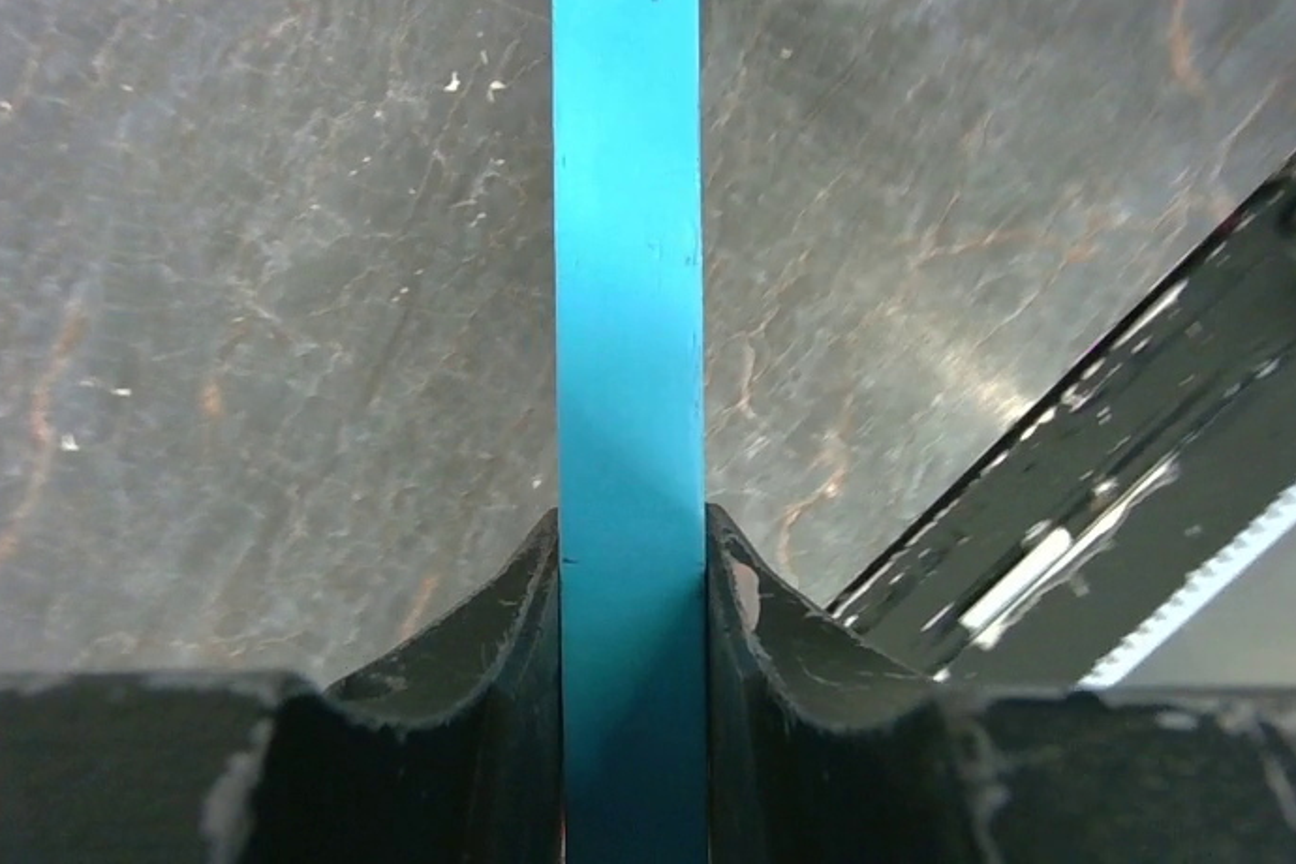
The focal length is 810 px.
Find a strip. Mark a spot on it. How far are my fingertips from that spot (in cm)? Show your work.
Where the fingertips would meet: pixel (635, 518), depth ≈ 14.9 cm
Strip: pixel (624, 4), depth ≈ 9.8 cm
Forward = object depth − fingertip depth = 9.8 − 14.9 = -5.1 cm
Right of the fingertips ≈ -0.1 cm
Down from the fingertips ≈ -6.8 cm
Total distance = √(forward² + right² + down²) = √((-5.1)² + (-0.1)² + (-6.8)²) = 8.5 cm
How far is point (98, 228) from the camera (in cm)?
47.7
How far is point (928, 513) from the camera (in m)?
0.437
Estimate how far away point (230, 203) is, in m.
0.468
